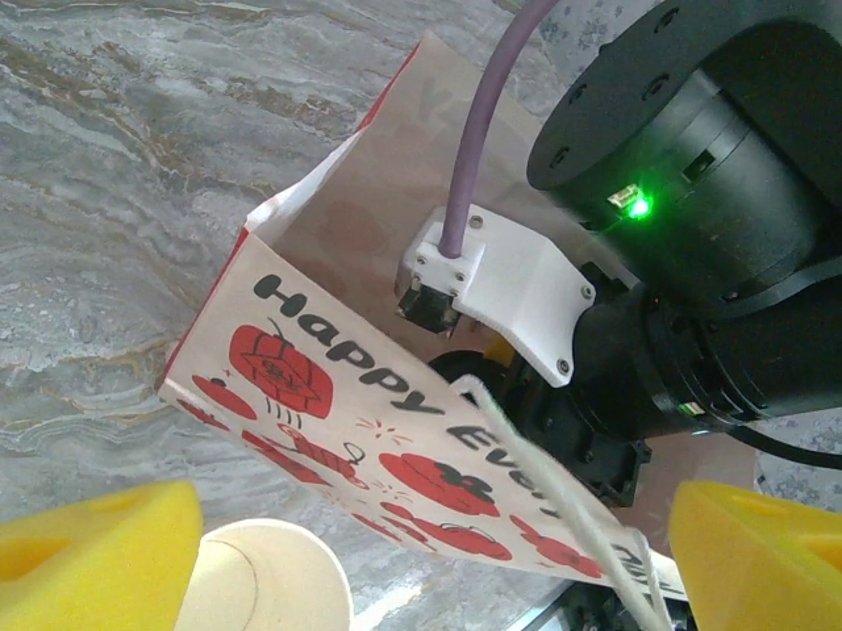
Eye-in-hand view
How far sideways must you move the gripper to be aligned with the paper bag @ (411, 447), in mm?
=> left 9
Tool tip moves 37 millimetres along its heading. Still short of the paper bag afterwards? Answer yes or no.
=> yes
